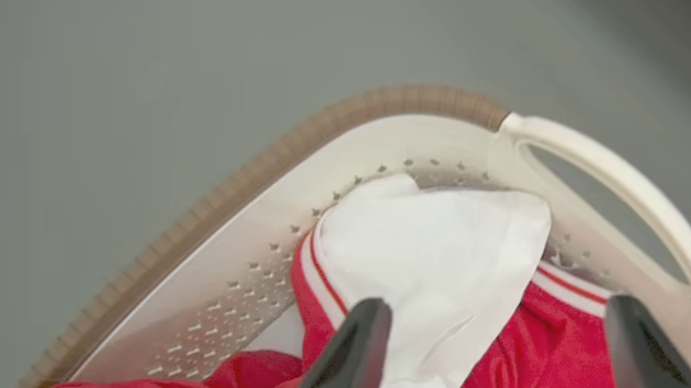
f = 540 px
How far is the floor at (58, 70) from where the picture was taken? 45.6 cm
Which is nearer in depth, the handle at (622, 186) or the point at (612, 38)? the handle at (622, 186)
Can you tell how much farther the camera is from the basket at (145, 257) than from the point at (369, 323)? 13.5 cm
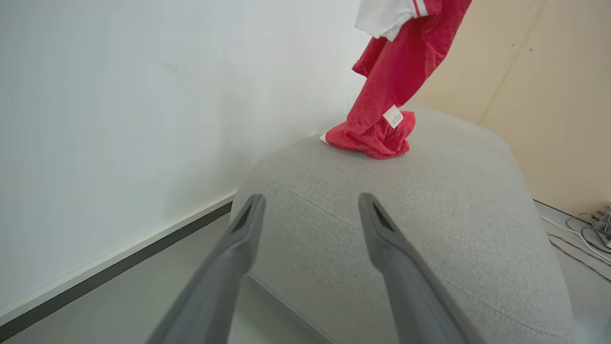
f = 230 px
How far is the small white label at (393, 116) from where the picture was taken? 40.7 cm
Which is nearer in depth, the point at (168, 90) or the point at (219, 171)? the point at (168, 90)
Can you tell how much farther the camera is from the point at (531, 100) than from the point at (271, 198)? 64.7 cm
